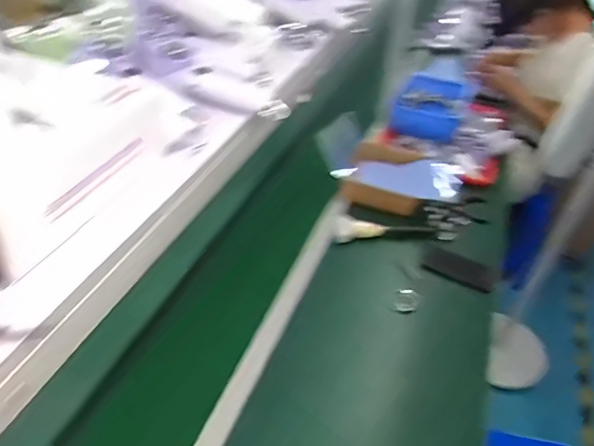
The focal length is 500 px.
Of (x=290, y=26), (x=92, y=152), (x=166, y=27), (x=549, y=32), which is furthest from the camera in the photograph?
(x=549, y=32)

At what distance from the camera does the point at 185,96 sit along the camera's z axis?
66.6 centimetres

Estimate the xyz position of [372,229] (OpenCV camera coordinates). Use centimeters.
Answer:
(19.0, 1.7, 126.1)

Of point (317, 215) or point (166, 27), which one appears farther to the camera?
point (317, 215)

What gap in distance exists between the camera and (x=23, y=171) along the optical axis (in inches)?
17.55

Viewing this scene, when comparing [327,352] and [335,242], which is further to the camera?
[327,352]

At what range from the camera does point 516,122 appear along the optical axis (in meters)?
1.98

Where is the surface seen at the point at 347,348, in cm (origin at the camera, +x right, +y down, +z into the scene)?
(21.8, 54.1, 217.9)

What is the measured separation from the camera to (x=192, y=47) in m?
0.72

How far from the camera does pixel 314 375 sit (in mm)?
2226

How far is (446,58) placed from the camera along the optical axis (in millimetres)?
2562

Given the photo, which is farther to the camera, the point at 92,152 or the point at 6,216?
the point at 92,152

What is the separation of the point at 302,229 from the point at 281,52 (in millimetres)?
550

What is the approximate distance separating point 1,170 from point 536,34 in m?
2.36

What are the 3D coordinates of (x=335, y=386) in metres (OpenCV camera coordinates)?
(0.172, 0.724, 2.231)

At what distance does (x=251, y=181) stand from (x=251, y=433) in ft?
1.96

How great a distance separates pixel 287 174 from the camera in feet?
4.14

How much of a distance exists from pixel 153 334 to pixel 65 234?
0.71 meters

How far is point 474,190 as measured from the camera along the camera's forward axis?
1.49 m

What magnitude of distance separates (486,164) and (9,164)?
4.760ft

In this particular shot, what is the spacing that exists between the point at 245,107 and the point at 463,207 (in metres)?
0.92

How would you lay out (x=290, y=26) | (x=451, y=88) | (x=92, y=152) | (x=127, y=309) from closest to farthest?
(x=92, y=152) → (x=290, y=26) → (x=127, y=309) → (x=451, y=88)

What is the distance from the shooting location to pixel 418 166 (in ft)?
4.87
